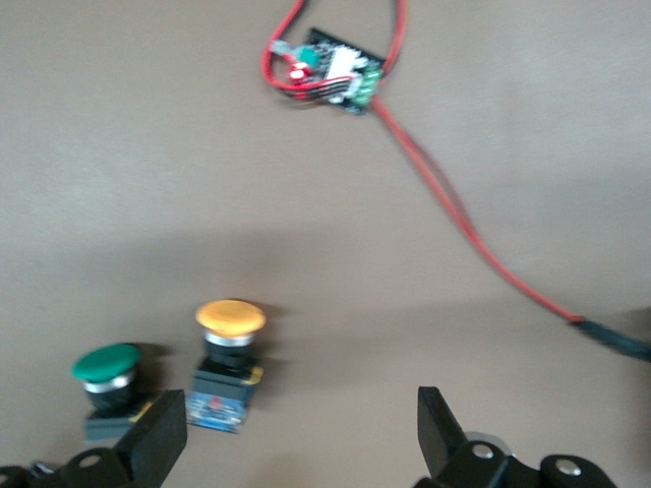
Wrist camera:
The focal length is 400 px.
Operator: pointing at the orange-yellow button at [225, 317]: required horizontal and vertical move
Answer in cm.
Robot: 5.2 cm left, 1.4 cm up.
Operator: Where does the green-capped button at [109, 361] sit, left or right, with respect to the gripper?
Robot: Left.
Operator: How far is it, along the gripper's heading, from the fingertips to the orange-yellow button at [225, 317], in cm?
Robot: 7.6 cm.
